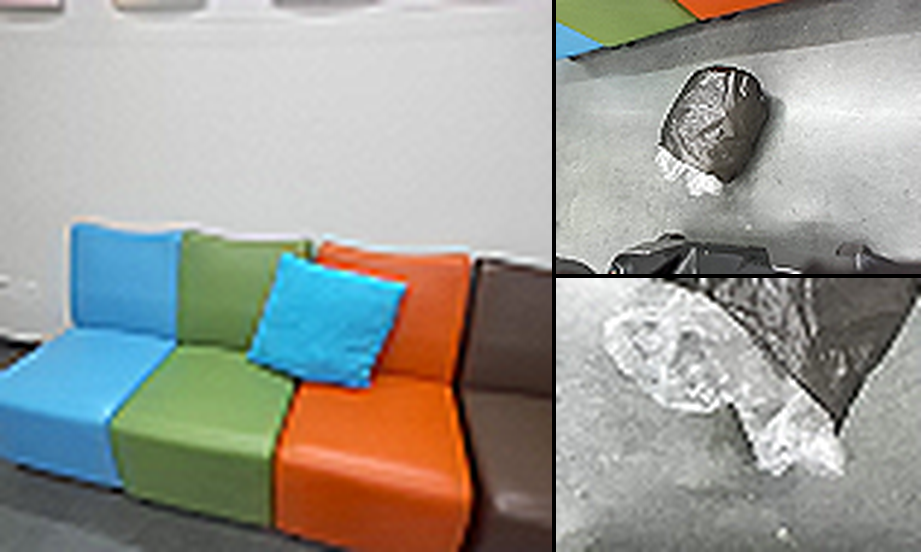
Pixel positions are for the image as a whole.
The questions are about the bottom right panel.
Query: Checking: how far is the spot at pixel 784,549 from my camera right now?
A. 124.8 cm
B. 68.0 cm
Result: B. 68.0 cm
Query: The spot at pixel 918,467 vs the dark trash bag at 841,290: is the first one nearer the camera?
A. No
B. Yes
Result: A. No
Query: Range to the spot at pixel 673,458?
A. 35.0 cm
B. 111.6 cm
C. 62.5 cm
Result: C. 62.5 cm
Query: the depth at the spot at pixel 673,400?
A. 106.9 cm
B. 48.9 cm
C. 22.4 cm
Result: B. 48.9 cm
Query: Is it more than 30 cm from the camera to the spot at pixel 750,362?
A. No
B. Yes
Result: B. Yes
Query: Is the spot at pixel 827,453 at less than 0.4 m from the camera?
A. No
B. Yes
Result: A. No
